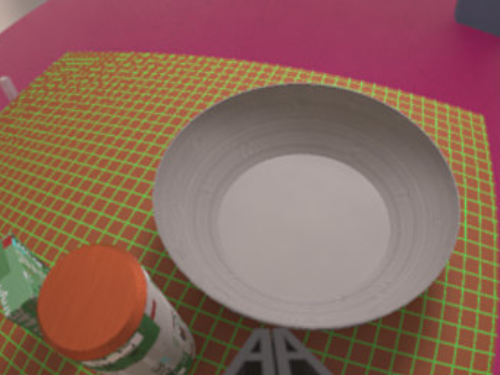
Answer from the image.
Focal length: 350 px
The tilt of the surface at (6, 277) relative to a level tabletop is 0°.
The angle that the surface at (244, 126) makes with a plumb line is 36°.
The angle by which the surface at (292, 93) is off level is 75°.
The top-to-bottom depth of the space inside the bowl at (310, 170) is 62 mm.
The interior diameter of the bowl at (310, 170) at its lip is 242 mm.
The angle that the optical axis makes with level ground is 50°.
